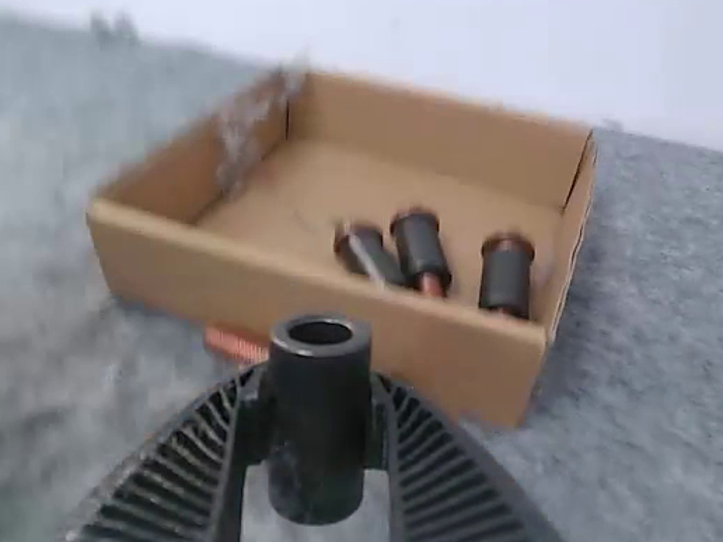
Could you estimate how far the spot at pixel column 547, row 451 is from the camera? roughly 21.6 centimetres
Distance of the spot at pixel column 25, row 66 from the lens? roughly 42.8 centimetres
Tell me the distance between the camera and the spot at pixel column 685, row 175. roughly 36.2 centimetres
What's the distance from my viewpoint to the spot at pixel column 531, row 416? roughly 22.6 centimetres
What's the camera's distance to the spot at pixel column 610, row 118? roughly 41.4 centimetres
